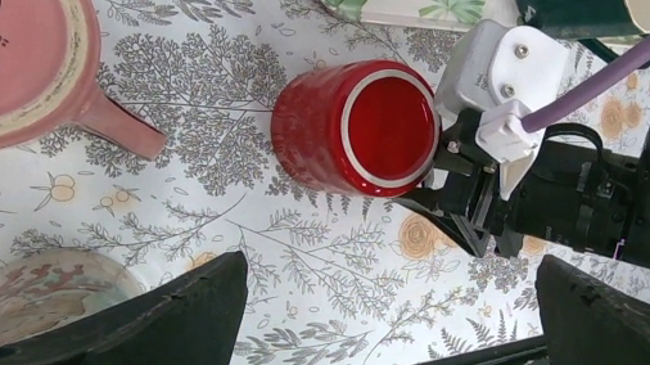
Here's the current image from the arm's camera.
Judging sizes from this photo as if everything were the same distance away, would you overestimate or underestimate the size of the glossy red mug near (356, 127) relative to the salmon-pink mug near (39, 22)?
Answer:
Underestimate
Imagine wiping the image blank with a sideways stroke beginning at the left border. Does the salmon-pink mug near (39, 22) vanish ahead of the centre point?
Answer:
Yes
Would the glossy red mug near (356, 127) need a longer hook than the salmon-pink mug near (39, 22) to pull it in to the camera?
Answer:
Yes
Would panning the wrist camera slightly left bring the salmon-pink mug near (39, 22) nearer the image centre?
Answer:
Yes
